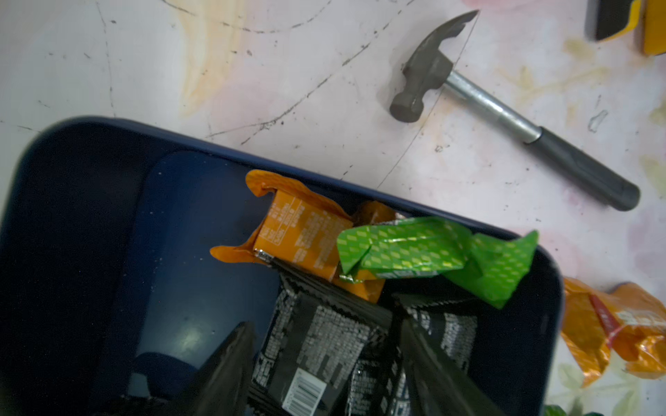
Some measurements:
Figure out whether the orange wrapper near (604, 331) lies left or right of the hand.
right

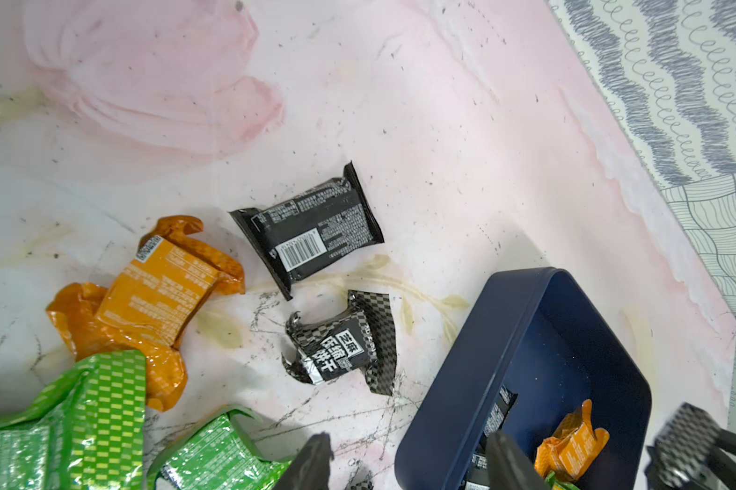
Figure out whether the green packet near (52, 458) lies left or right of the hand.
left

